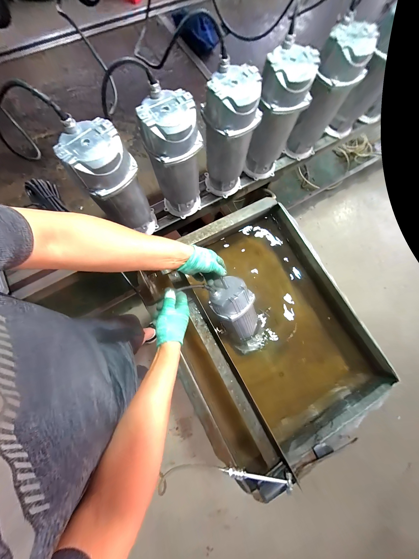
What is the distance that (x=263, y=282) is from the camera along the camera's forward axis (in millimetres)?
834

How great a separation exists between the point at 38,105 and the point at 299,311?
1.359m

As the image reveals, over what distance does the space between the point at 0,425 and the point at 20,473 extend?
0.157 ft

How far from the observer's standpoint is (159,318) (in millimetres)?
398

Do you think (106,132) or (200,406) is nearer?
(106,132)

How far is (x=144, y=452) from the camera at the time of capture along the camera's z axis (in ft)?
0.913

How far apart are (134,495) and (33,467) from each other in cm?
14.1

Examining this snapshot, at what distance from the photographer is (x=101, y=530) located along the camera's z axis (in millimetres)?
216

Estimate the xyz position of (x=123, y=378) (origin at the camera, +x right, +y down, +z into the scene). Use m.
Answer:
(-0.190, 0.217, 0.402)

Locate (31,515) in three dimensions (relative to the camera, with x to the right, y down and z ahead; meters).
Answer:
(-0.150, 0.200, 0.155)

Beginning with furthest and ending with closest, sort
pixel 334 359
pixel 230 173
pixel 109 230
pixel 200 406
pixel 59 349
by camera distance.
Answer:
1. pixel 334 359
2. pixel 230 173
3. pixel 200 406
4. pixel 109 230
5. pixel 59 349

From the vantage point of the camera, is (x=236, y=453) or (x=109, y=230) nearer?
(x=109, y=230)

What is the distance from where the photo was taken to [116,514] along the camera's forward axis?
0.226 metres

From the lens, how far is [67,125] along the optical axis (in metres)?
0.344

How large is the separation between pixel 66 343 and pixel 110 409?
14.9 cm

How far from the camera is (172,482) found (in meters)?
1.612

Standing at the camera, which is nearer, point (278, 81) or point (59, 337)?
point (59, 337)

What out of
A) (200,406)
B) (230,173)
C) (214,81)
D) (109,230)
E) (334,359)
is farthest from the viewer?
(334,359)

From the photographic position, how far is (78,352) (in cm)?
28.6

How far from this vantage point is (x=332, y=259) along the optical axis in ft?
4.936

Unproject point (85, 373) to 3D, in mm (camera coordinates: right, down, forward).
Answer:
(-199, 151, 293)

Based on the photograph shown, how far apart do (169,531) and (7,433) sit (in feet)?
6.892

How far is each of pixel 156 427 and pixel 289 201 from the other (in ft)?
5.906
